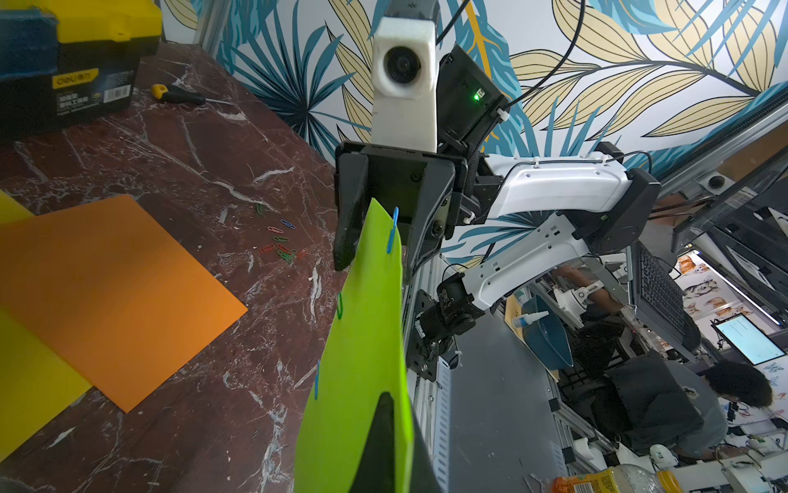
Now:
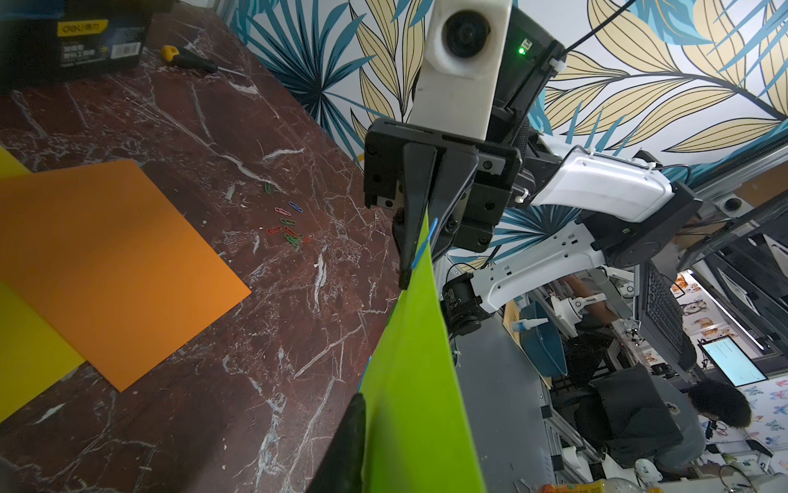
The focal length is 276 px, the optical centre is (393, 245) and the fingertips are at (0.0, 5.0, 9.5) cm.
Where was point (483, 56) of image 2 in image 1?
[418, 80]
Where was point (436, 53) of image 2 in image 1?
[381, 81]
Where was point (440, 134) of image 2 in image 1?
[397, 149]
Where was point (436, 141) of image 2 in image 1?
[394, 154]
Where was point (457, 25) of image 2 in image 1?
[395, 58]
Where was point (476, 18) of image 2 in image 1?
[408, 52]
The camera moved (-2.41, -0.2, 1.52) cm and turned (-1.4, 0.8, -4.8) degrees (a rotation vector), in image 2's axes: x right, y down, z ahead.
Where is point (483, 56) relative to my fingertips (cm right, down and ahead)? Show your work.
In image 1: (418, 80)
Lens distortion: small
With the camera's turn undone = (418, 80) rotated by (1.4, -0.8, 4.8) degrees = (429, 74)
Shift in x = 429 - 483 = -54 px
Pixels from centre = 429 - 393 = 36 px
Depth = (focal length · move right - pixels from centre · move ahead) / shift = (276 · (-2.41) - 36 · 1.52) / (-54) = (-665.16 - 54.72) / (-54) = -719.88 / (-54) = 13.3 cm
Right of the camera ≈ 4.3 cm
Down from the camera ≈ -8.5 cm
From the fingertips = (right, down, depth) - fingertips = (4.3, -8.5, 13.3) - (0.0, 5.0, 9.5) = (4.3, -13.5, 3.8) cm
If I closed now, would that point be between the fingertips? no
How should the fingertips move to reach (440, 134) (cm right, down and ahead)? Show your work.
In image 1: (397, 149)
Lens distortion: small
With the camera's turn undone = (397, 149) rotated by (1.4, -0.8, 4.8) degrees = (402, 142)
Shift in x = 402 - 440 = -38 px
Pixels from centre = 402 - 393 = 9 px
Depth = (focal length · move right - pixels from centre · move ahead) / shift = (276 · (-2.41) - 9 · 1.52) / (-38) = (-665.16 - 13.68) / (-38) = -678.84 / (-38) = 17.9 cm
Right of the camera ≈ 3.1 cm
Down from the camera ≈ -6.7 cm
From the fingertips = (right, down, depth) - fingertips = (3.1, -6.7, 17.9) - (0.0, 5.0, 9.5) = (3.1, -11.7, 8.4) cm
If I closed now, would that point be between the fingertips? no
